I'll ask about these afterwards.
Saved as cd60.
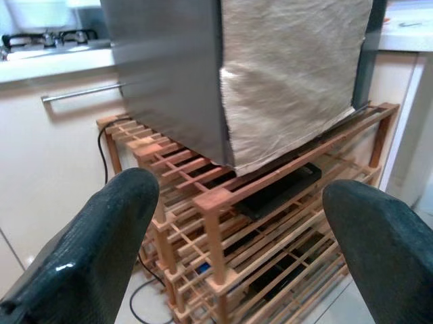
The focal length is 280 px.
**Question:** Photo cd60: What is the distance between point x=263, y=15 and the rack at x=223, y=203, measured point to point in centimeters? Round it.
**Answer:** approximately 26 centimeters

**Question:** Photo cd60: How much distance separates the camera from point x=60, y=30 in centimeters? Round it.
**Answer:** approximately 86 centimeters

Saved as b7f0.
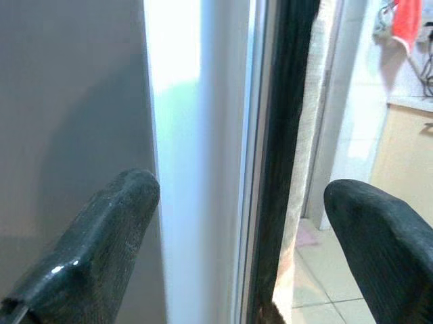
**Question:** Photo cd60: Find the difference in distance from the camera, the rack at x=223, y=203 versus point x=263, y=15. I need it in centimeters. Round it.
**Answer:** approximately 6 centimeters

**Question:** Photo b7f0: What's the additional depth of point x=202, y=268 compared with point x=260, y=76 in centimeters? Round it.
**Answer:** approximately 5 centimeters

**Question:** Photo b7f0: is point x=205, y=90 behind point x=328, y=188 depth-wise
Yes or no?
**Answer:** yes

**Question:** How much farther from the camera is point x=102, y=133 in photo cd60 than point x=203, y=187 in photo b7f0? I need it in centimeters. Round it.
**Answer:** 60 centimeters

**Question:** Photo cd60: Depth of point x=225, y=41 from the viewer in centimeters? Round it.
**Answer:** approximately 35 centimeters

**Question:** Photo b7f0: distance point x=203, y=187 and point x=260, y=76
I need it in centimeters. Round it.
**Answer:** approximately 6 centimeters

